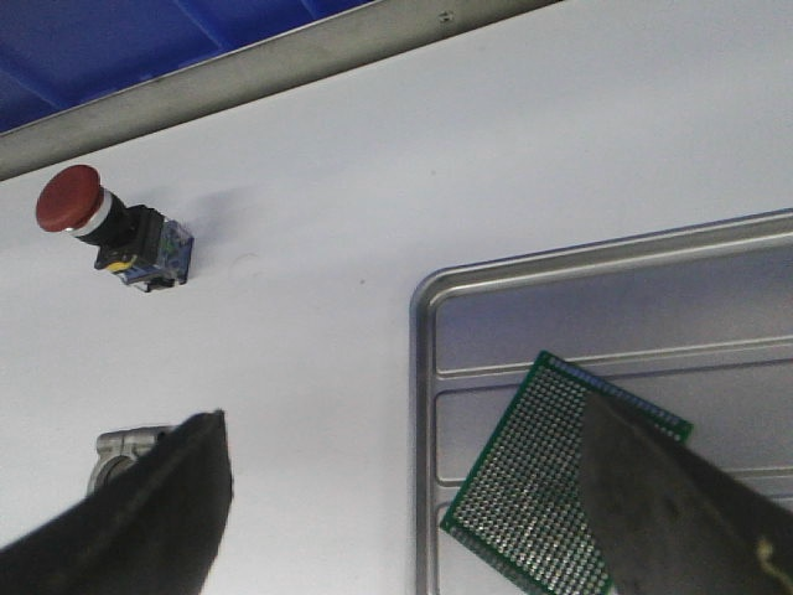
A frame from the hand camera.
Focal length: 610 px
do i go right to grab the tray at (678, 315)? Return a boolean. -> true
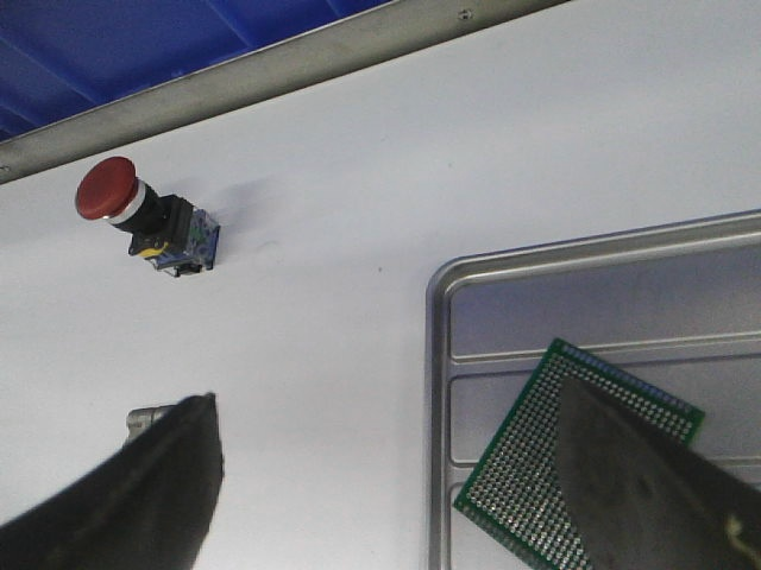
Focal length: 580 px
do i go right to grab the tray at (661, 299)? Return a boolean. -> true
